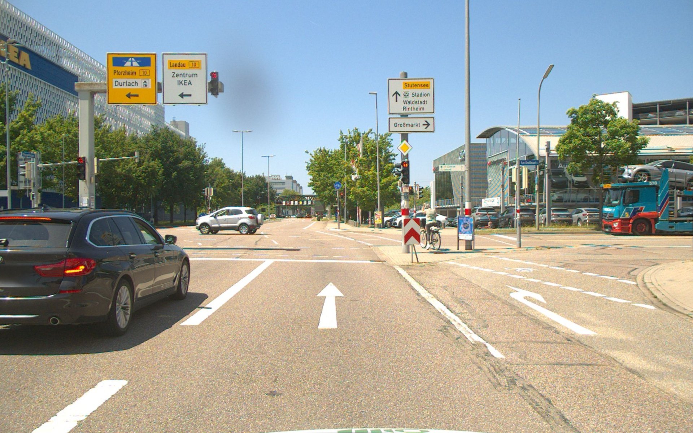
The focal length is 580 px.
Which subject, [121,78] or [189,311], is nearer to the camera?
[189,311]

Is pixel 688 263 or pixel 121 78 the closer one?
pixel 688 263

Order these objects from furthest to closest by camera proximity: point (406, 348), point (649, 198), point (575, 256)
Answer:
point (649, 198) > point (575, 256) > point (406, 348)

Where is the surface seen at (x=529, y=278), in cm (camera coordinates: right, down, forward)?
(426, 150, 1398)

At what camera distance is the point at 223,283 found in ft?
40.4

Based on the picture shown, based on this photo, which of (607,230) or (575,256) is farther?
(607,230)

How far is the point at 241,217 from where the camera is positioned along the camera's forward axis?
35949 millimetres

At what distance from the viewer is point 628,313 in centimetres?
946

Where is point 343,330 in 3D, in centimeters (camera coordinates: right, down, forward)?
(-11, 146, 758)

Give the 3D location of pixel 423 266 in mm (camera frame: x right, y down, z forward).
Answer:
(2037, 1445, 16512)

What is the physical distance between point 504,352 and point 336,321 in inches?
99.9

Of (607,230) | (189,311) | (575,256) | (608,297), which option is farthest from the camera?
(607,230)

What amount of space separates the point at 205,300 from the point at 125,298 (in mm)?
2874

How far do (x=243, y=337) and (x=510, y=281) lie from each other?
7915mm

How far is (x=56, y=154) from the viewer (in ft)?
225

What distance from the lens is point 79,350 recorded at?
6192 mm

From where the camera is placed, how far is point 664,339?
24.8 ft

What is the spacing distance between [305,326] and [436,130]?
55.0 feet

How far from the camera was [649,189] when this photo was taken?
32.4 m

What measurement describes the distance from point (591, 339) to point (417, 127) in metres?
14.4

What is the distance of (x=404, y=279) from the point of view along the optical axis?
1340cm

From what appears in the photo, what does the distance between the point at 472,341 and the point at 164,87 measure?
17.3 m

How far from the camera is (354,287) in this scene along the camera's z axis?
11.9 m
